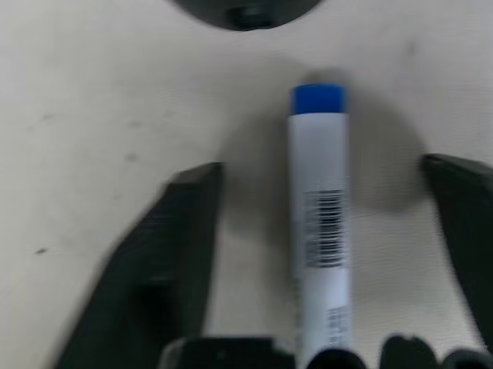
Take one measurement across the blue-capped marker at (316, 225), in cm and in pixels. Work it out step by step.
Actual size ≈ 1.3 cm
Edges: (293, 226), (348, 224)
Size in the image = sqrt((348 - 293)^2 + (226 - 224)^2) = 55 px
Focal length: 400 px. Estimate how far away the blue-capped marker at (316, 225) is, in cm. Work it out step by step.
Depth = focal length * actual size / size in the image = 400 * 1.3 / 55 = 9.5 cm
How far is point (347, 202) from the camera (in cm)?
10.0
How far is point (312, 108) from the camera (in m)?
0.099
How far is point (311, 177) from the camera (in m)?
0.098
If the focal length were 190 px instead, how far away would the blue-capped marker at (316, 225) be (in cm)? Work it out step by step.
Depth = focal length * actual size / size in the image = 190 * 1.3 / 55 = 4.5 cm
